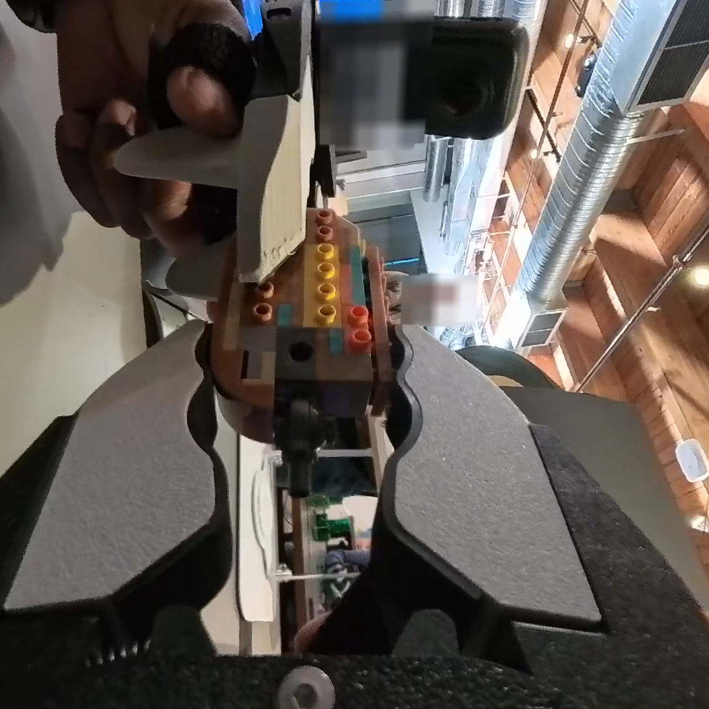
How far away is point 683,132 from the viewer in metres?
3.183

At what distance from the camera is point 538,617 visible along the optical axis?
0.065 m

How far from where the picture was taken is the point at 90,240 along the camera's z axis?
257 millimetres

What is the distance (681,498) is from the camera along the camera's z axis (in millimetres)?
4262

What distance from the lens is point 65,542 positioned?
64 mm

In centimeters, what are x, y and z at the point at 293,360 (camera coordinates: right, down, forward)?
(-1.7, 0.1, 12.1)

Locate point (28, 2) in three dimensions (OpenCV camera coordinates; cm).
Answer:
(-14.0, -15.0, 19.4)

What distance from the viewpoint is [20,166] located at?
204 mm

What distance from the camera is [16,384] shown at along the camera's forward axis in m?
0.184

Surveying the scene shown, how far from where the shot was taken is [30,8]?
0.648ft

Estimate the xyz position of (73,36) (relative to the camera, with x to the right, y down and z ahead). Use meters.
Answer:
(-0.121, -0.135, 0.196)

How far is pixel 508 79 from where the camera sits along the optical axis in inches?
8.22
